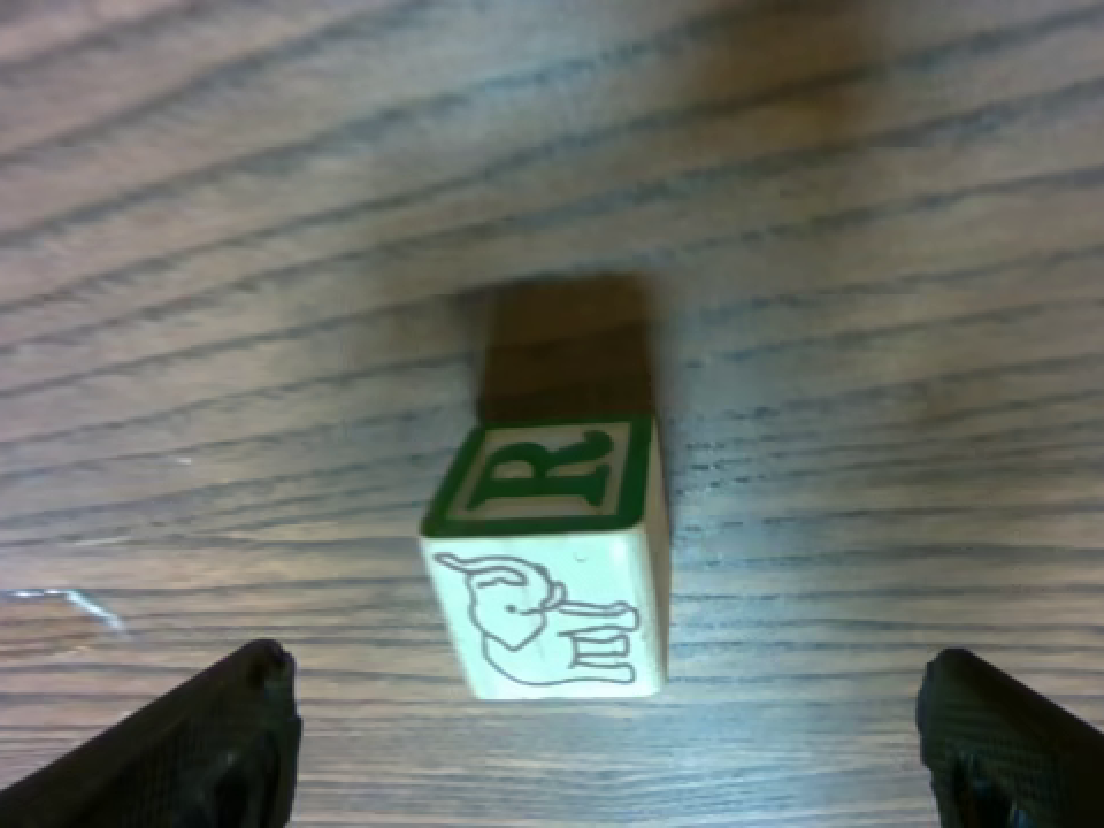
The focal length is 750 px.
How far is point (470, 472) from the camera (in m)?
0.106
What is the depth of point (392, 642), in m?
0.148
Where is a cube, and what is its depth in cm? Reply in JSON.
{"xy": [543, 539], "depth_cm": 9.2}
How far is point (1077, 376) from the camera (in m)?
0.108
